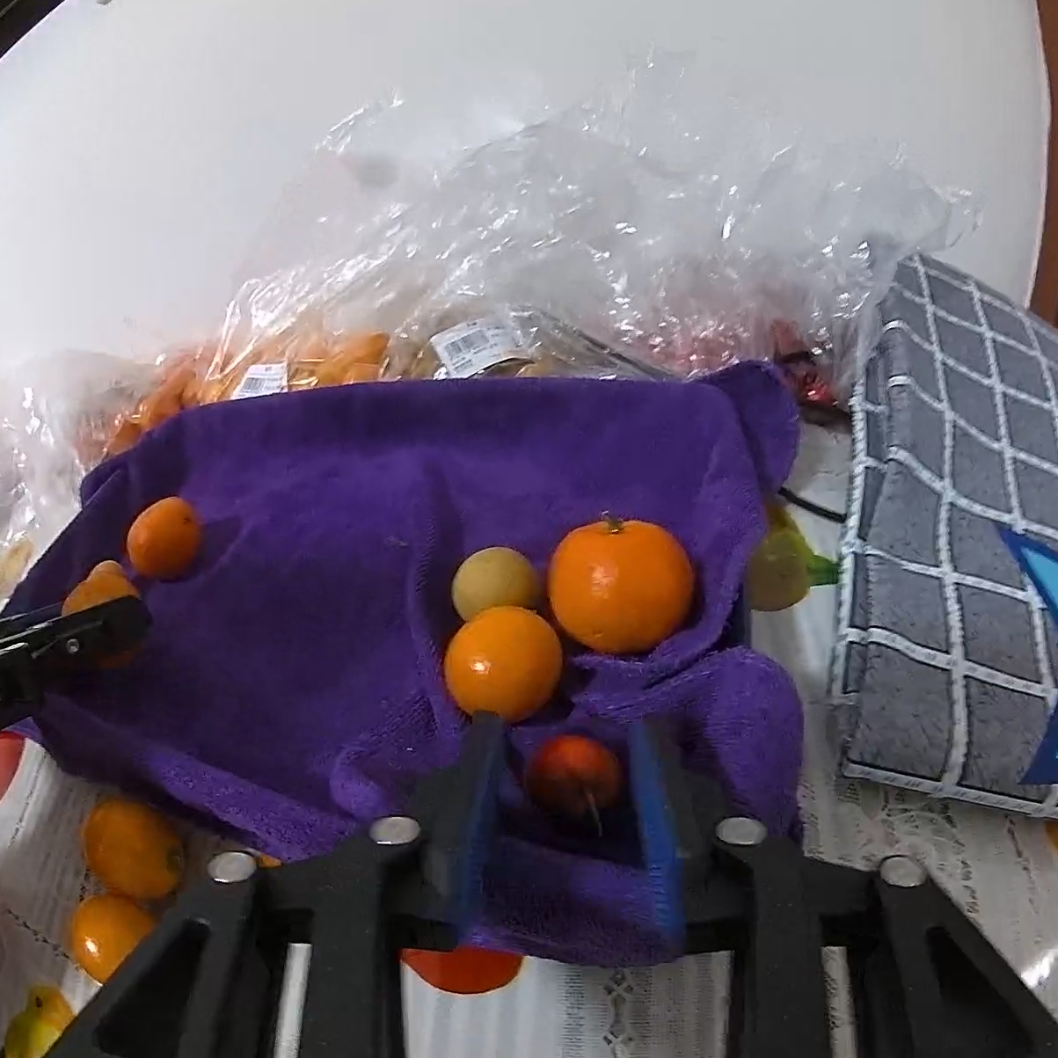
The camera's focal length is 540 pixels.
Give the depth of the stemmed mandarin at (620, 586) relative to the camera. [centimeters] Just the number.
14.5
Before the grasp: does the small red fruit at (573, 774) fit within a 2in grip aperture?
yes
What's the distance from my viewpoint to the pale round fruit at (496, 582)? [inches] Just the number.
6.4
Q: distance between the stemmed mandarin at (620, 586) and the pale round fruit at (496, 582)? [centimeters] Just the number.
4.0
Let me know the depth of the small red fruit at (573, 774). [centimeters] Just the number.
11.8
